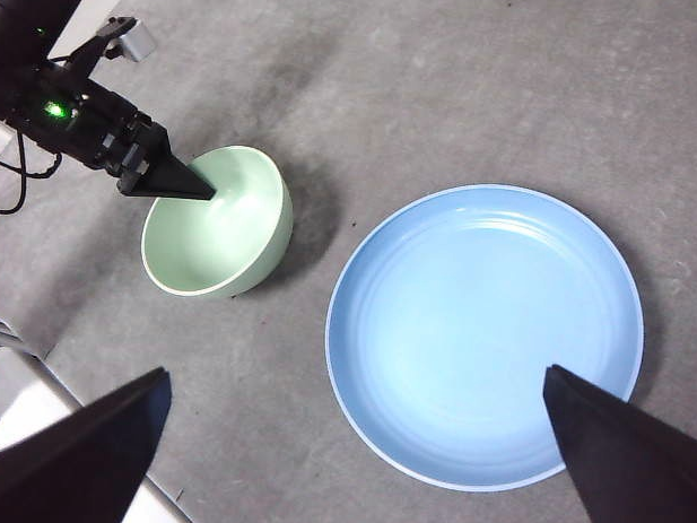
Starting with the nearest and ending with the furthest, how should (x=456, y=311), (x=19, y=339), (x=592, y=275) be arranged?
(x=592, y=275)
(x=456, y=311)
(x=19, y=339)

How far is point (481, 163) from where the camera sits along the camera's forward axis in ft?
1.30

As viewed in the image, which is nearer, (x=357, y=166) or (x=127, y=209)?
(x=357, y=166)

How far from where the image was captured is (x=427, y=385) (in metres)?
0.34

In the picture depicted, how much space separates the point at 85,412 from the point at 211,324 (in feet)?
1.15

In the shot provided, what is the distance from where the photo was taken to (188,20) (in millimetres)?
643

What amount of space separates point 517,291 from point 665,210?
10.7 centimetres

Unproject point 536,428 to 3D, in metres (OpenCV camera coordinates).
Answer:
(0.111, 0.099, 0.302)

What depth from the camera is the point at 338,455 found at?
351mm

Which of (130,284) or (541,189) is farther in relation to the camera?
(130,284)

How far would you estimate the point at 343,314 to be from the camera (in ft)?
1.22

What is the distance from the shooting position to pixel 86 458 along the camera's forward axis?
0.300 feet

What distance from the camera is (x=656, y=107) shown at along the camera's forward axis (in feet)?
1.17

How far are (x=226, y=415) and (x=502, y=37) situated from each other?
1.267 ft

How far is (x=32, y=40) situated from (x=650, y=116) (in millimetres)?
426

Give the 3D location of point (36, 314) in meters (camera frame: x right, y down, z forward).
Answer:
(-0.323, 0.055, 0.537)

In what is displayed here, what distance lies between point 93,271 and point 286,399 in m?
0.28

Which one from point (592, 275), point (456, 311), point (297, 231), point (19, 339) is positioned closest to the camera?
point (592, 275)

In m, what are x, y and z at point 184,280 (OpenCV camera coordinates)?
(-0.136, 0.016, 0.427)

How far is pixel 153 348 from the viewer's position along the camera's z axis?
0.46 meters

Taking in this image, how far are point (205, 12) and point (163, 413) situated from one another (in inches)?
24.91

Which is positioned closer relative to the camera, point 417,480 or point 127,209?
point 417,480

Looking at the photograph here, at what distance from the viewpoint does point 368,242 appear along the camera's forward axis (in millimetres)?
378
